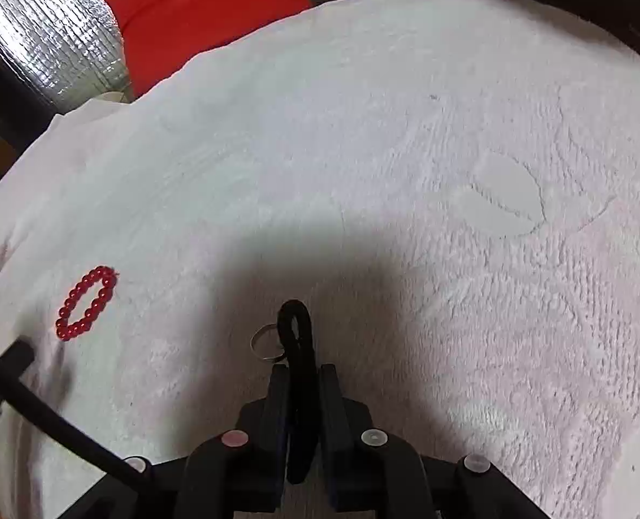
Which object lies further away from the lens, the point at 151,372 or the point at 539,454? point at 151,372
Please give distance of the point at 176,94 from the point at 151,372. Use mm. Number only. 361
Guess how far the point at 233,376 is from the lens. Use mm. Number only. 134
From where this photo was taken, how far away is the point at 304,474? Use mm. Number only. 102
